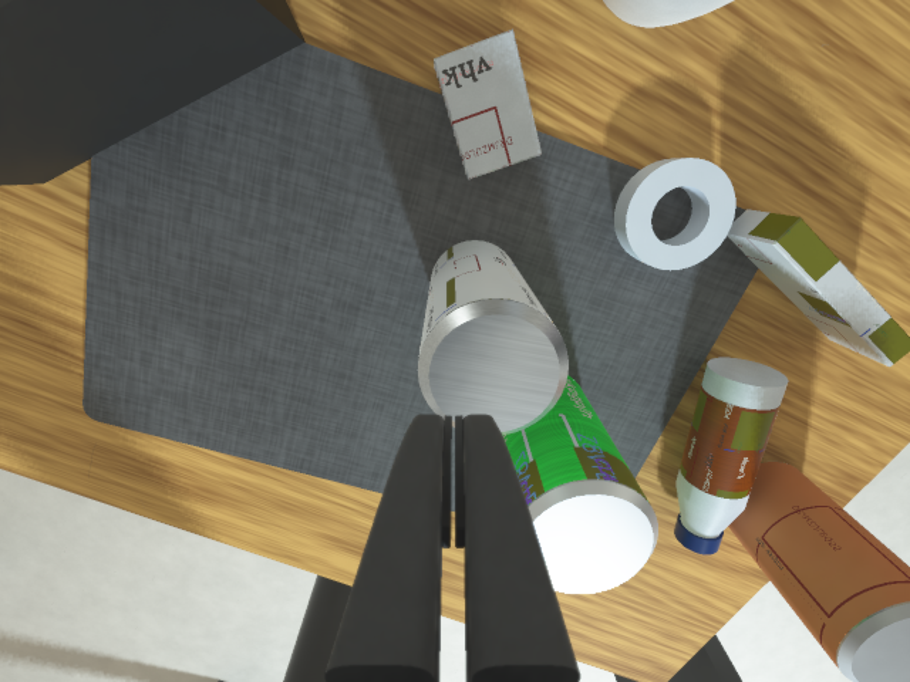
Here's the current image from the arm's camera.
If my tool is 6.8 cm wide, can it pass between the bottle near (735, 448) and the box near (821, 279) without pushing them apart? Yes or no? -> No
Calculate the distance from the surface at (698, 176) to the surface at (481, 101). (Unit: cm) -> 12.3
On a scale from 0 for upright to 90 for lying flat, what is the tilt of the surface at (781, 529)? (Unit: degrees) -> 0
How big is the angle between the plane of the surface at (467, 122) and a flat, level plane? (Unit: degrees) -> 0
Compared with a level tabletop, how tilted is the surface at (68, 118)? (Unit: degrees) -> 90
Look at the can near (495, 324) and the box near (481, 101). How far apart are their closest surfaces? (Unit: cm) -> 3.4
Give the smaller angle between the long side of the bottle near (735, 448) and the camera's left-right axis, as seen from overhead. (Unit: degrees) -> 88
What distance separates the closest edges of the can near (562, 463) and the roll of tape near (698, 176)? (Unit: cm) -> 8.4
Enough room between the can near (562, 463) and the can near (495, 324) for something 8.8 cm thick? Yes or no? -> No
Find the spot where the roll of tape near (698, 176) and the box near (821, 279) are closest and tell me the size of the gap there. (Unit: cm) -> 0.9
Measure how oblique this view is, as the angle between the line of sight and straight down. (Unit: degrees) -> 21
